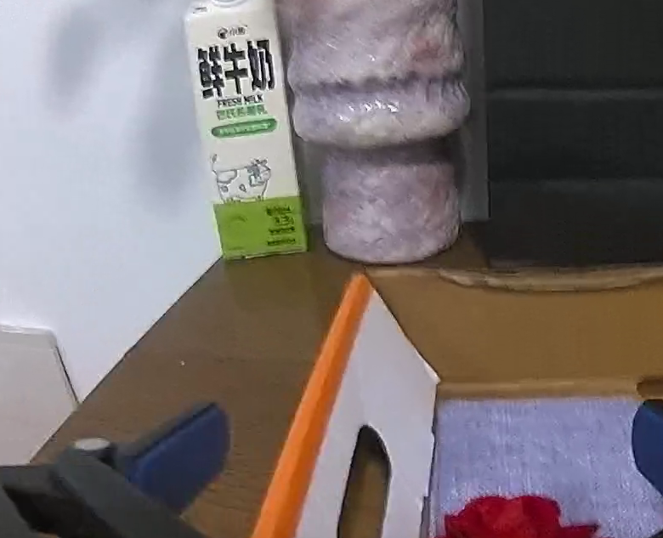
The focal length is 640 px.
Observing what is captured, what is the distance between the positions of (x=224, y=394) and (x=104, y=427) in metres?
0.073

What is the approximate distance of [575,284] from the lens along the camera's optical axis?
0.910 feet

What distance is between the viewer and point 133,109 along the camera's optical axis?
628 millimetres

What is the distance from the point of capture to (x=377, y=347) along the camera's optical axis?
0.274m

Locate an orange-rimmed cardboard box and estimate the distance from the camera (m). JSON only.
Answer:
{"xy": [311, 429], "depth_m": 0.200}

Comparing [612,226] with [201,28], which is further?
[201,28]

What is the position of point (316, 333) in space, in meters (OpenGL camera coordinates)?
(-0.010, -0.041, -0.406)

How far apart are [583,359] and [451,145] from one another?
0.740ft

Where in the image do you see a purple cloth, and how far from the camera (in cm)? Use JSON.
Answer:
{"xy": [541, 446], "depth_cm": 26.0}

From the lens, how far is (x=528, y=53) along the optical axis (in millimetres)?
387

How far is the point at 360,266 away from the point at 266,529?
33.9cm

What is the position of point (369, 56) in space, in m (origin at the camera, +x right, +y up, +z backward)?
(0.023, 0.141, -0.405)

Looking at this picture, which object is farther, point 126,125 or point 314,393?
point 126,125

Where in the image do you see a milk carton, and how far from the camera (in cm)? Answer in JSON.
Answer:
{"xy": [247, 123], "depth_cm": 48.6}

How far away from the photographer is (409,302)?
30.1cm

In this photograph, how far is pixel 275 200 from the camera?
20.05 inches

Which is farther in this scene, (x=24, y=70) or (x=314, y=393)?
(x=24, y=70)

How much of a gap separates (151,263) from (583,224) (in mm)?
476

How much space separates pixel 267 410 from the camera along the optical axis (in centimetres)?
33.7

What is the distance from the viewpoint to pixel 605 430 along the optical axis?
261 millimetres
